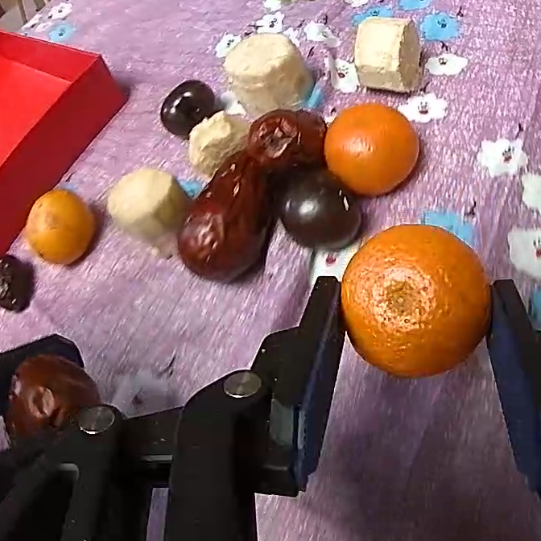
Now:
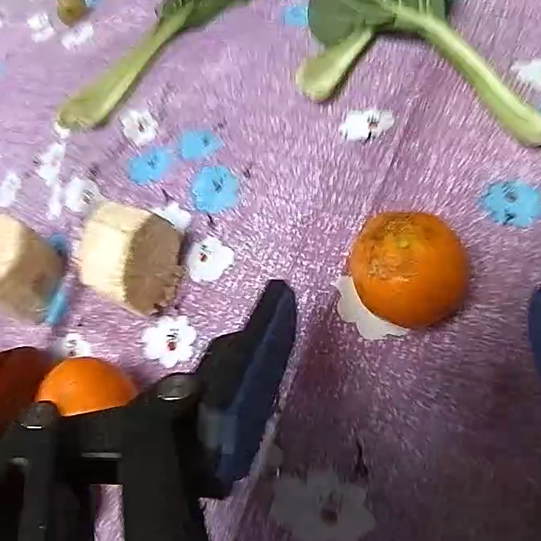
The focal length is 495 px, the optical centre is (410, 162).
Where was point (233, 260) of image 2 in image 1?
[468, 63]
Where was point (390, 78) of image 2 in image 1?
out of view
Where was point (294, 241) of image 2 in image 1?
[508, 48]
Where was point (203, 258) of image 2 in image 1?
[442, 63]
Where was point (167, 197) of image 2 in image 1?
hidden
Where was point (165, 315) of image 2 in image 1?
[413, 95]
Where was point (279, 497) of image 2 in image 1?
[528, 188]
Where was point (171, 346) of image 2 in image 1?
[423, 112]
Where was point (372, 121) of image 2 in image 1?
out of view
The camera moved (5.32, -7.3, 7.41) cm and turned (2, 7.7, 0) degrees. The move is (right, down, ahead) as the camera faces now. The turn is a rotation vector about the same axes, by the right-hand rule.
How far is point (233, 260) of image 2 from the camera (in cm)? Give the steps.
Match in image 1: (468, 63)
Lens distortion: too large to triangulate
Depth by eye ≈ 15.7 cm
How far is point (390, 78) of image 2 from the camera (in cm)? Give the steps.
Match in image 1: out of view, so can't triangulate
Depth by eye ≈ 21.4 cm
